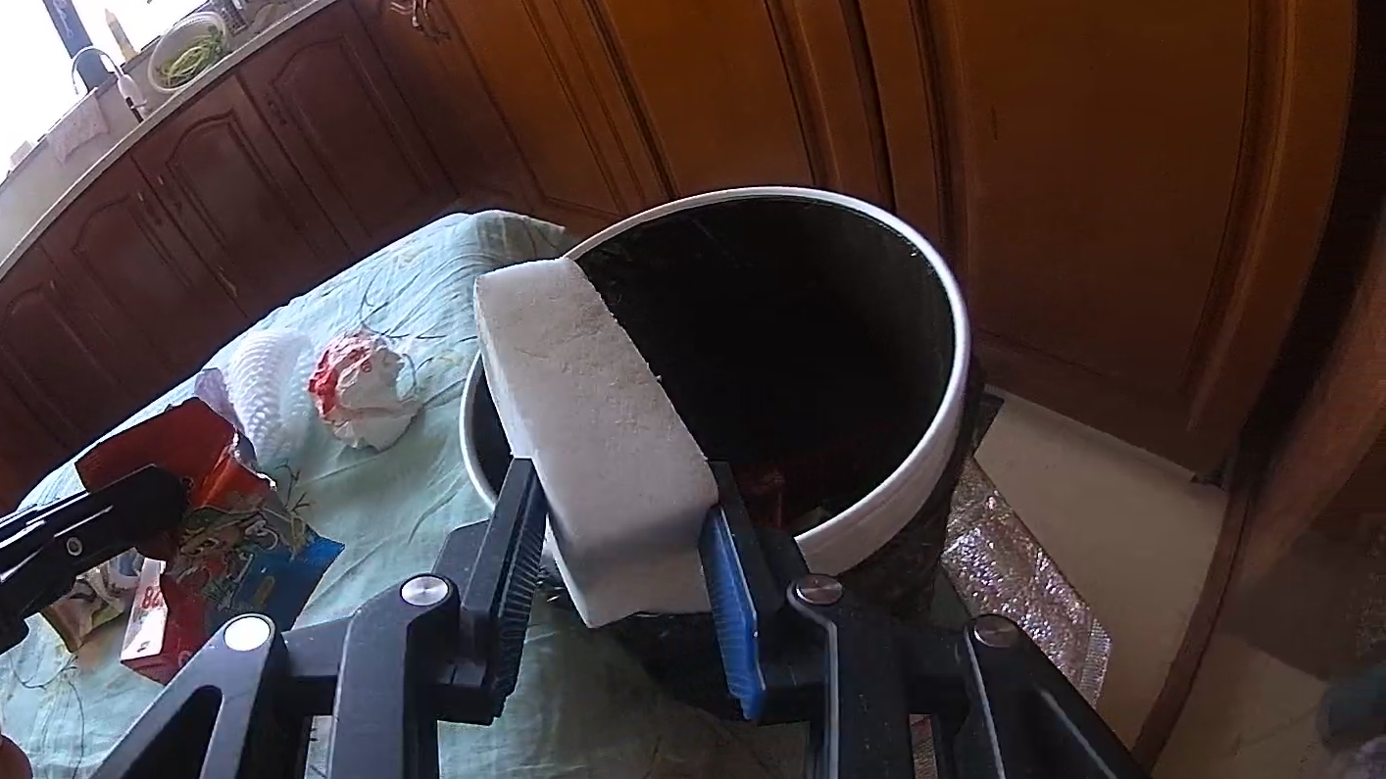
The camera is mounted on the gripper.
With 12 o'clock as straight ahead, which is closer to the direction of the round white-rimmed bin seen at (946, 423) for a viewer in front of the camera looking back at it: 9 o'clock or 3 o'clock?
9 o'clock.
To find the round white-rimmed bin seen at (946, 423) in a copy of this photo flipped top-to-bottom, should you look on the left or right?
Right.
